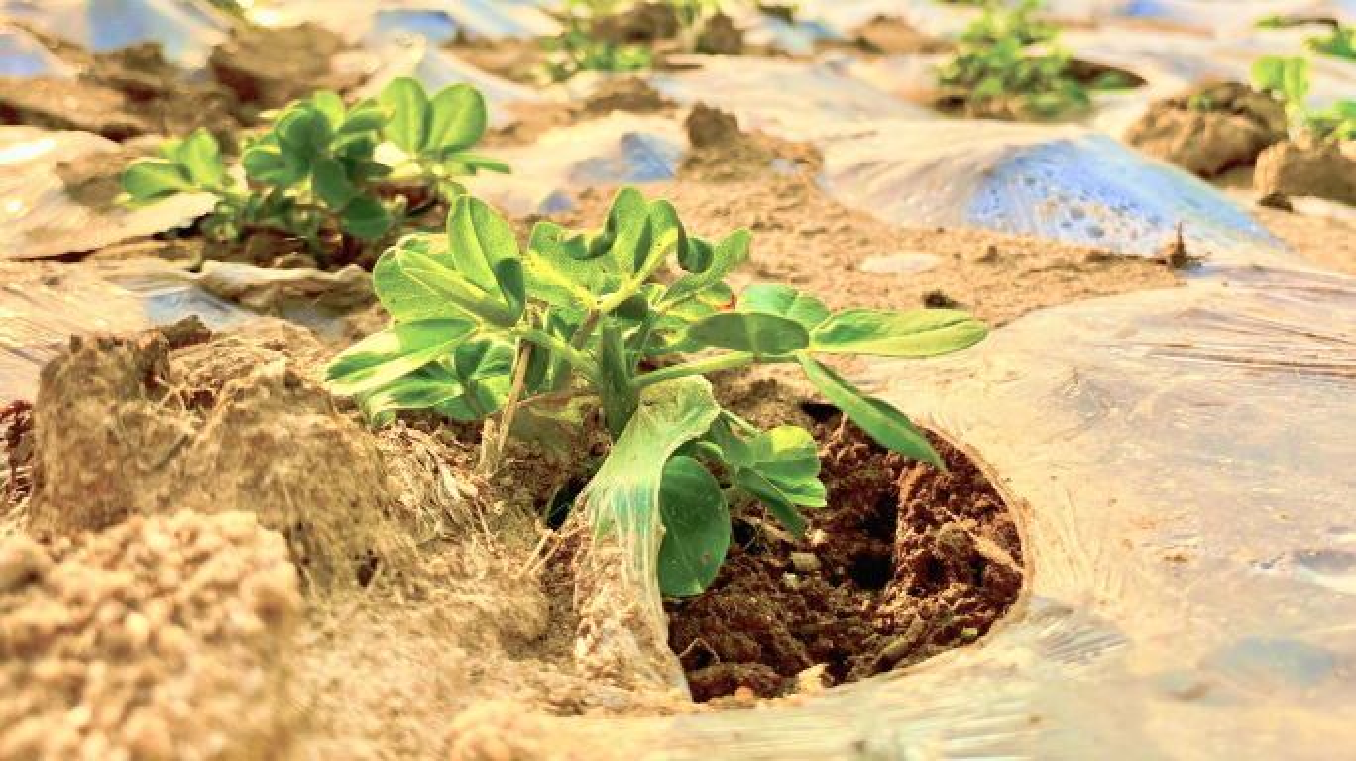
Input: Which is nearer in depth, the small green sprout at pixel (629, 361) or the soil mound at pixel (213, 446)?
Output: soil mound
